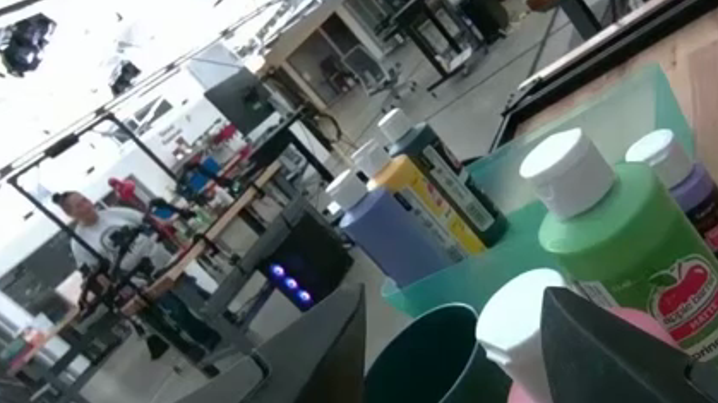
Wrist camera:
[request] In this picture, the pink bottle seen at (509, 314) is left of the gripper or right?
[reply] right
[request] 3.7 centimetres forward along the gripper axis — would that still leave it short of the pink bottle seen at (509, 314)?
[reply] no
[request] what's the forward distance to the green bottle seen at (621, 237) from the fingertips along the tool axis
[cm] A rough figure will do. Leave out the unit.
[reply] 8
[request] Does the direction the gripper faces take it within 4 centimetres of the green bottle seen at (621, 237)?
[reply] no
